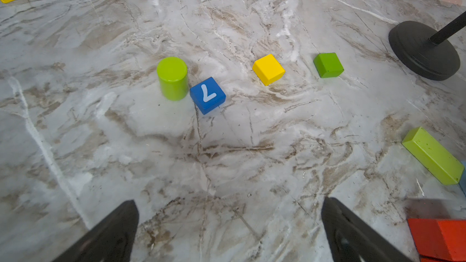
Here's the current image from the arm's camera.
Question: Exchanging the lime cylinder @ (x=173, y=78) with the yellow cube @ (x=268, y=69), does the yellow cube @ (x=268, y=69) travel toward the image's left or right side?
Answer: left

Question: Would pushing the green cube @ (x=328, y=65) to the left, as seen from the camera, move it toward the lime cylinder @ (x=173, y=78)?
Answer: yes

